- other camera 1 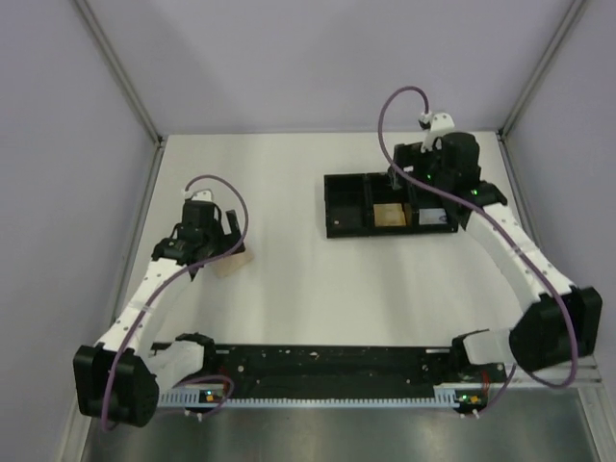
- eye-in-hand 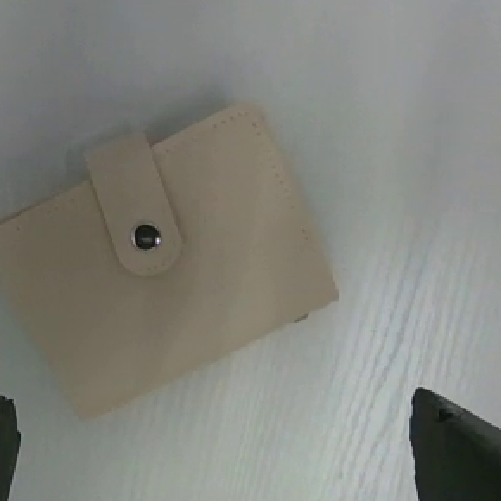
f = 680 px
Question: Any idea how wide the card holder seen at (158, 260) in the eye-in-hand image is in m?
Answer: 0.105

